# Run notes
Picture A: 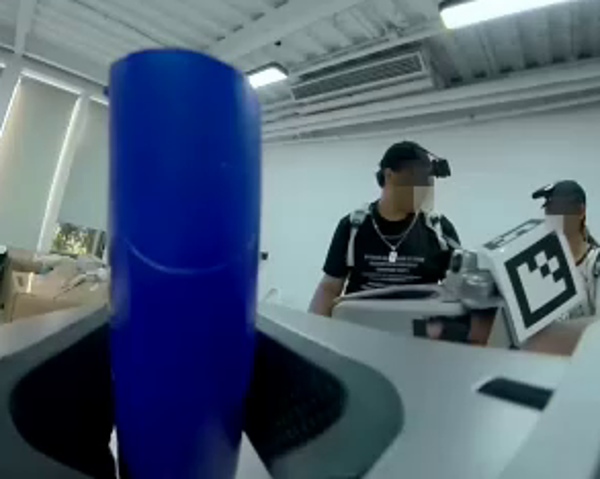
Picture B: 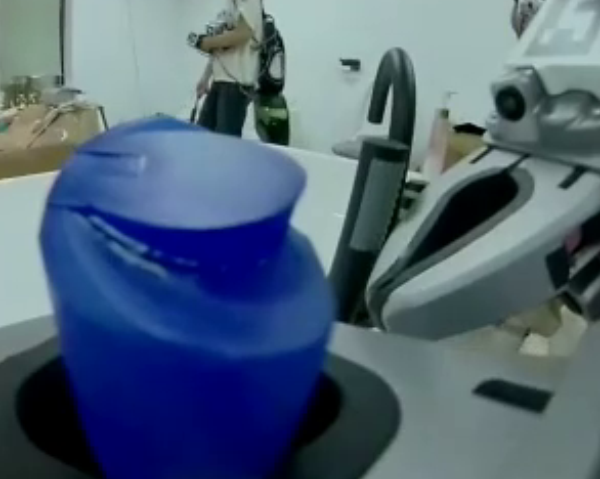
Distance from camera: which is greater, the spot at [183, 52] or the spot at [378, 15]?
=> The spot at [183, 52], by depth.
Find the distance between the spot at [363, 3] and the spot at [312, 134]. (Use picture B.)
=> Estimated: 135 centimetres.
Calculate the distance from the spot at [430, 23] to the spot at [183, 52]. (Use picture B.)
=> ~292 centimetres
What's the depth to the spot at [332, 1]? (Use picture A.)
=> Around 171 centimetres.
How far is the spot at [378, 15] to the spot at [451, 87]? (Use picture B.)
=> Estimated: 89 centimetres.
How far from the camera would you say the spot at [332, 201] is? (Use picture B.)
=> Estimated at 115 centimetres.
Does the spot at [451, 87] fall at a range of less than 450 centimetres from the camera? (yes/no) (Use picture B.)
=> yes
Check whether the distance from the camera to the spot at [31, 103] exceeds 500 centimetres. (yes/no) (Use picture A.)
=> no
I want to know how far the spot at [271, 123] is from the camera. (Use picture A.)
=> 365 centimetres.
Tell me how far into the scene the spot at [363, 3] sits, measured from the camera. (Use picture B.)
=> Close to 245 centimetres.
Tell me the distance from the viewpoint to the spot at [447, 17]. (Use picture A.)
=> Looks like 158 centimetres.
